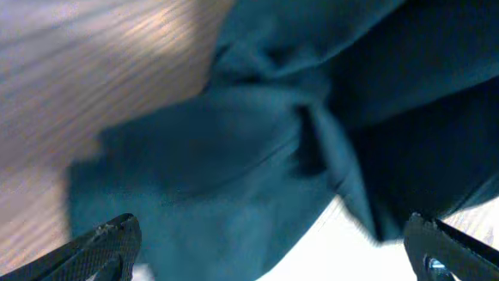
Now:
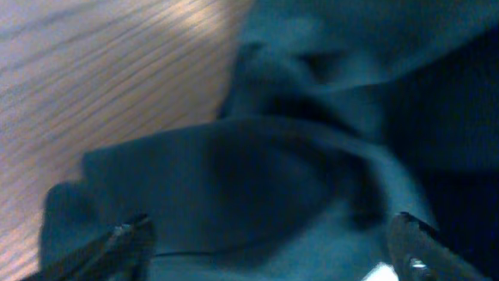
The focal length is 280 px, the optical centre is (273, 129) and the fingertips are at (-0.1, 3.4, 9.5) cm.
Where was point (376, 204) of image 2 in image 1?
[318, 157]
